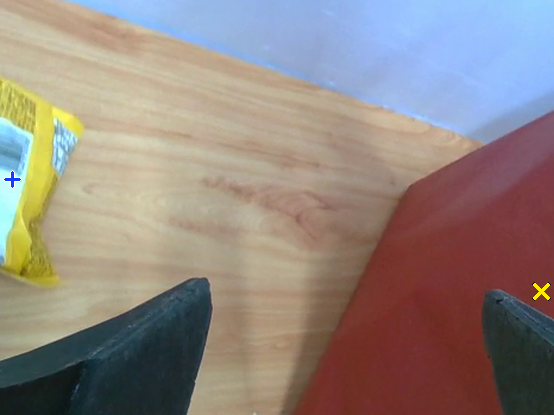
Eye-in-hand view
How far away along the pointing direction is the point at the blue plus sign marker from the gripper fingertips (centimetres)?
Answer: 9
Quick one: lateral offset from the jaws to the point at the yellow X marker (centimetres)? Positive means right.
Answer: 10
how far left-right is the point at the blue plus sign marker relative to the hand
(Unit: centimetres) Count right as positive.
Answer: -18
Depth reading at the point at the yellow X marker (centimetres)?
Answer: 24
